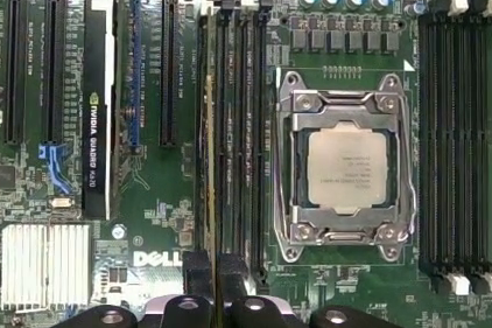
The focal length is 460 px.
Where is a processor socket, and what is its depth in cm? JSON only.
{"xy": [343, 166], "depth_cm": 24.5}
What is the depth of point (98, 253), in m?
0.245
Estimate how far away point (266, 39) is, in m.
0.253
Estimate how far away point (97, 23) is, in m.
0.180
